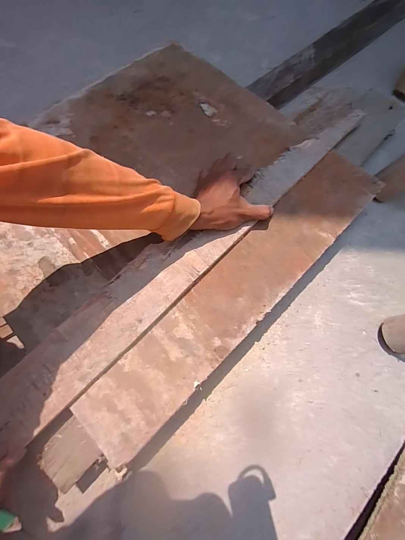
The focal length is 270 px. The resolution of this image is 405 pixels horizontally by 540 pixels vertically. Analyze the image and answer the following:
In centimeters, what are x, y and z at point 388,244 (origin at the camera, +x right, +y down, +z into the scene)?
(35.0, -4.8, 50.3)

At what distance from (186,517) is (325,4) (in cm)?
118.3

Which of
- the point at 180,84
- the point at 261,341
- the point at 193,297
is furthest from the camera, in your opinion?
the point at 180,84

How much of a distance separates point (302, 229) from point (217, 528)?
1.419 ft

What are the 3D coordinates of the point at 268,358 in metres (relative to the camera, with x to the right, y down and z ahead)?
(0.104, 0.140, 0.420)

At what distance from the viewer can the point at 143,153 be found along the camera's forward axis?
47.7cm

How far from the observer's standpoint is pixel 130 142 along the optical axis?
19.13 inches

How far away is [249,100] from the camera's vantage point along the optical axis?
0.521m

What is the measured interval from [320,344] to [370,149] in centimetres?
39.1

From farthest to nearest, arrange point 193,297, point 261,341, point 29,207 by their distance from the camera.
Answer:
1. point 261,341
2. point 193,297
3. point 29,207

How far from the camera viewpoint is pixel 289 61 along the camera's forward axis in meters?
0.608

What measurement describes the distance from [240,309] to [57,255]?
0.286 meters

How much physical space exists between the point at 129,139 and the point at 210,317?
0.357m

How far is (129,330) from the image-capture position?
35.4 centimetres

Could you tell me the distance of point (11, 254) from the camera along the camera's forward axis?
398 mm

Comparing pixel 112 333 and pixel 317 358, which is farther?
pixel 317 358

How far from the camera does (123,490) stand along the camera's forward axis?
13.90 inches

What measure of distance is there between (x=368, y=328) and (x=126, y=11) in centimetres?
98.6

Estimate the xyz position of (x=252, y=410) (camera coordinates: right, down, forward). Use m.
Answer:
(0.074, 0.208, 0.393)

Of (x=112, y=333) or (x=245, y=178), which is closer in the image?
(x=112, y=333)

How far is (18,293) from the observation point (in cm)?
37.6

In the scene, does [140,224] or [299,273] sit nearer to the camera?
[140,224]

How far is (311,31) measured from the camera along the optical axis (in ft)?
2.358
